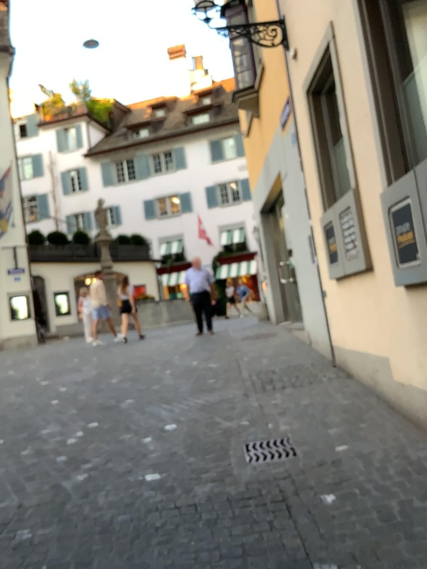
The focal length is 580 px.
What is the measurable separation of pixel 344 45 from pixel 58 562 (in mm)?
4153

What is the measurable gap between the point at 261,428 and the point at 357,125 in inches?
103

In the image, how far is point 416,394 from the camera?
4.24 m

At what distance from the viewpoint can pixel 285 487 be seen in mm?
3624

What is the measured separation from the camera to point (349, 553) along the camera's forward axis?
9.11 feet

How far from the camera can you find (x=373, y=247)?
4.71m

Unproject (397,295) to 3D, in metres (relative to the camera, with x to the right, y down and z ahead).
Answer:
(1.39, 0.09, 4.35)

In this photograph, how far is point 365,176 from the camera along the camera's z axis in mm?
4635

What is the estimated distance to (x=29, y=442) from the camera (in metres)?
4.93

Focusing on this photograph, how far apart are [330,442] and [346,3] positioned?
3.35 metres

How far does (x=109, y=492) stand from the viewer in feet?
12.3

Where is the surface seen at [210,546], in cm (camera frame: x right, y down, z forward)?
(-1, 133, 298)

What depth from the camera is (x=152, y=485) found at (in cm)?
385

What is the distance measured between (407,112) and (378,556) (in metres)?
2.91

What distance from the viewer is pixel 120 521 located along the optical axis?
3318 millimetres

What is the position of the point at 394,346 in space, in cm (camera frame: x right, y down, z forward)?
(144, 49, 460)
